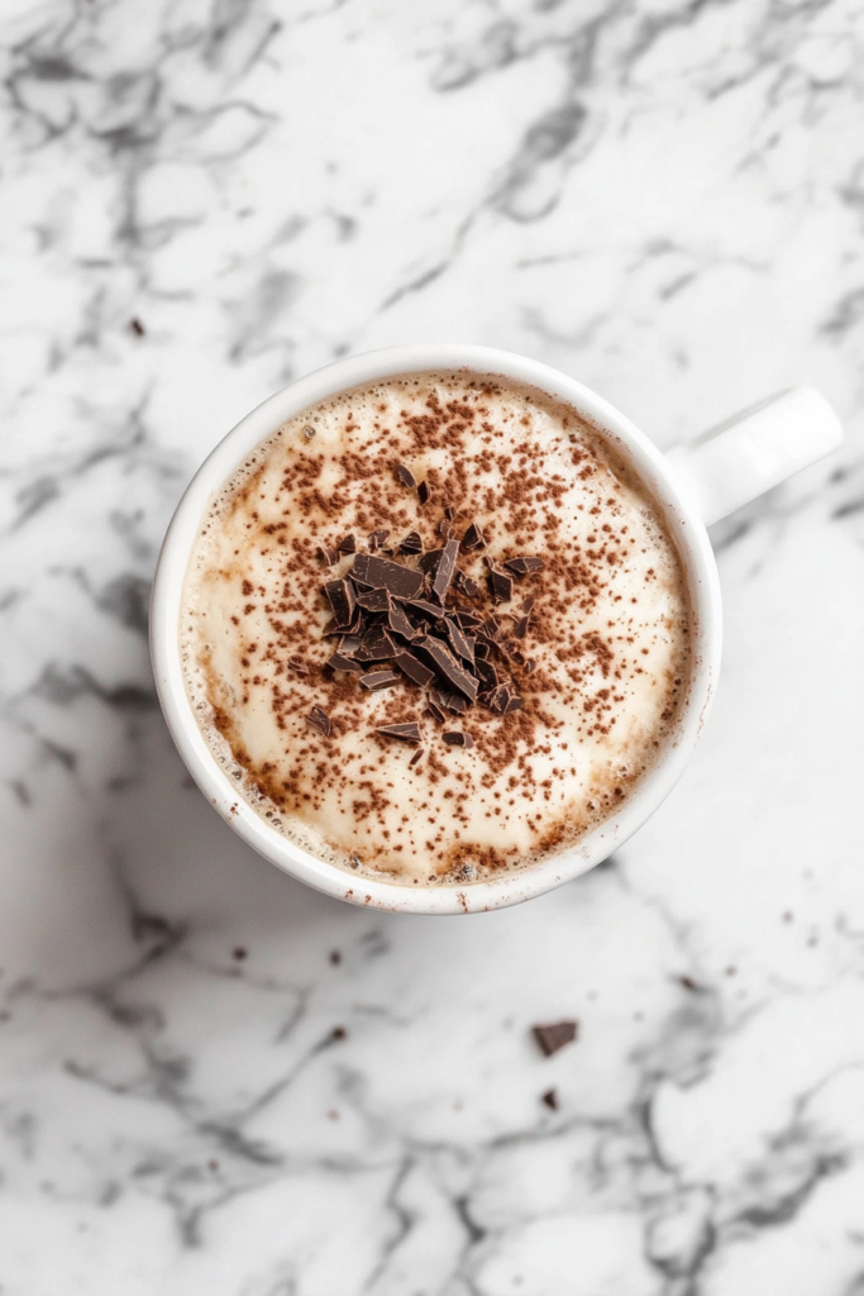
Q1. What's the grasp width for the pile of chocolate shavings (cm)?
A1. About 3.6 centimeters.

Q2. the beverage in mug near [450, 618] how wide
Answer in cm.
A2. About 8.2 centimeters.

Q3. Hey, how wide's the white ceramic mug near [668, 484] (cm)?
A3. About 8.0 centimeters.

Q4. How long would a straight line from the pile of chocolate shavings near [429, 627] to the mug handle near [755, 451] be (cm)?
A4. About 5.4 centimeters.

